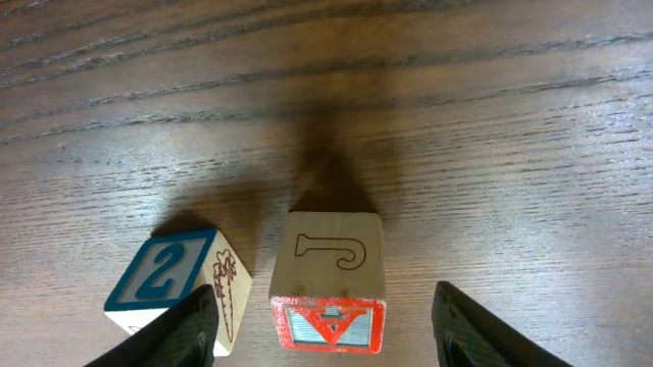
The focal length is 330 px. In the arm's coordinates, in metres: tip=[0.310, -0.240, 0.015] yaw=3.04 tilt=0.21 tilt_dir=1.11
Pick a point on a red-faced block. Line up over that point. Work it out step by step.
Red-faced block: at (329, 256)
Going straight down, the gripper lands at: (324, 301)
Offset right in the picture ≈ 0.001 m
Offset up in the picture ≈ 0.013 m
Picture right, in the arm's axes = (cos(yaw), sin(yaw)) = (cos(3.04), sin(3.04)) = (-0.995, 0.101)
Picture up, in the arm's axes = (-sin(yaw), cos(yaw)) = (-0.101, -0.995)
Move = offset right · picture right + offset up · picture up = 0.001 · (-0.995, 0.101) + 0.013 · (-0.101, -0.995) = (-0.002, -0.013) m
New position = tip + move = (0.310, -0.240) + (-0.002, -0.013) = (0.308, -0.253) m
Distance to move = √((-0.002)² + (-0.013)²) = 0.013 m
Lined up before the move (within 0.02 m)? 0.013 < 0.02, so yes
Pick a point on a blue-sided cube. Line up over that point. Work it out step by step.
Blue-sided cube: at (168, 285)
Going straight down, the gripper lands at: (324, 301)
Offset right in the picture ≈ -0.045 m
Offset up in the picture ≈ 0.001 m
Picture right, in the arm's axes = (cos(yaw), sin(yaw)) = (cos(3.04), sin(3.04)) = (-0.995, 0.101)
Picture up, in the arm's axes = (-sin(yaw), cos(yaw)) = (-0.101, -0.995)
Move = offset right · picture right + offset up · picture up = -0.045 · (-0.995, 0.101) + 0.001 · (-0.101, -0.995) = (0.045, -0.006) m
New position = tip + move = (0.310, -0.240) + (0.045, -0.006) = (0.355, -0.246) m
Distance to move = √(0.045² + (-0.006)²) = 0.045 m
Lined up before the move (within 0.02 m)? 0.045 ≥ 0.02, so no
